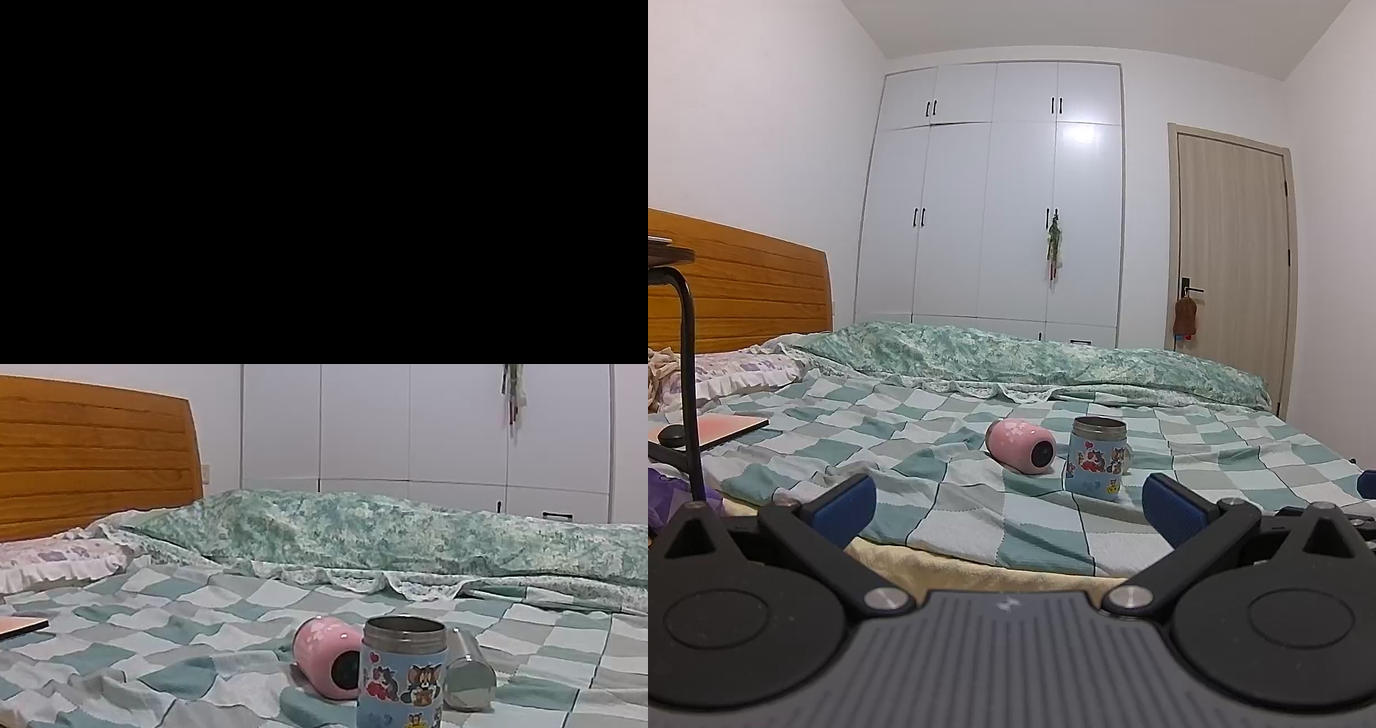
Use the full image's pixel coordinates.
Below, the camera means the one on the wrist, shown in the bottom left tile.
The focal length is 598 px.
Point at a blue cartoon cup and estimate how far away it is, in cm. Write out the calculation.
Position in the image: (401, 682)
Edge pixels: (358, 679), (442, 686)
Apparent size = √((442 − 358)² + (686 − 679)²) = 84 px
Real size ≈ 7.7 cm
Distance = focal length × real size ÷ apparent size = 598 × 7.7 ÷ 84 = 54.8 cm
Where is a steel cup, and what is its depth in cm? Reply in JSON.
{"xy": [469, 680], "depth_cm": 64.1}
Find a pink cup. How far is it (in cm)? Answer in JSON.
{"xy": [331, 658], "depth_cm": 65.6}
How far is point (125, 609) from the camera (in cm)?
107.4
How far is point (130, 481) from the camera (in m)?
2.090
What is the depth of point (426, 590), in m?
1.226
